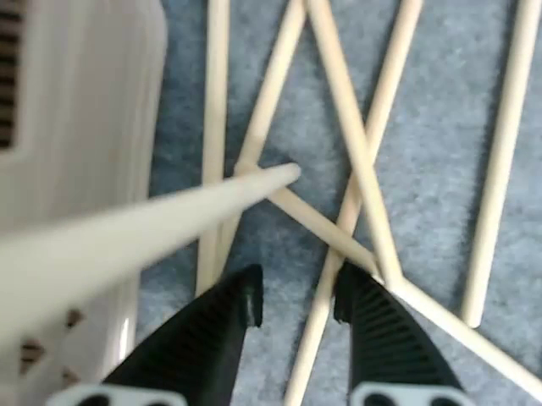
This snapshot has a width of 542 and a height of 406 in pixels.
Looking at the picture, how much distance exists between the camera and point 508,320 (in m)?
0.147

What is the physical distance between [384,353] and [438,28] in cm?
10.7

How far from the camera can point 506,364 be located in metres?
0.146

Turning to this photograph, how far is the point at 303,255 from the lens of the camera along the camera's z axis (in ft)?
0.472

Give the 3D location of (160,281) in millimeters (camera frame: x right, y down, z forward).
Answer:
(-46, 30, 146)

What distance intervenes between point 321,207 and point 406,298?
45 millimetres

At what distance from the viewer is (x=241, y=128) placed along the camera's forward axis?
13.6cm

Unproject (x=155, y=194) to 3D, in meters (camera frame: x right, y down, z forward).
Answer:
(-0.046, -0.003, 0.142)

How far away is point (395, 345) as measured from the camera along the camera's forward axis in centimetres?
9.0

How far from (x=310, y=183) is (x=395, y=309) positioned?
0.178ft

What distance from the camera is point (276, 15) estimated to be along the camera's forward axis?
5.10 inches

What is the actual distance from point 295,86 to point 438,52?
50 millimetres

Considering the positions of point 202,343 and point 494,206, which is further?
point 494,206

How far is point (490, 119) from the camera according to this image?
135 millimetres

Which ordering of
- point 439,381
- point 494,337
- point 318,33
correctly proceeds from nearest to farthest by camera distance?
point 439,381 → point 318,33 → point 494,337

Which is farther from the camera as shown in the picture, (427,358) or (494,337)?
(494,337)

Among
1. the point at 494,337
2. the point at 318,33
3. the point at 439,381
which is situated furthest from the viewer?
the point at 494,337

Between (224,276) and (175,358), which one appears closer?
(175,358)

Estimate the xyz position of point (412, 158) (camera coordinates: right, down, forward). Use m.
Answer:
(0.047, -0.016, 0.136)

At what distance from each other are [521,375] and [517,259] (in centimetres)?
4.7

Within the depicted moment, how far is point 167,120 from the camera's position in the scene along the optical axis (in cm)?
13.7

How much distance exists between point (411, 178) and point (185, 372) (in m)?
0.098

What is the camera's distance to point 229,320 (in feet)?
0.334
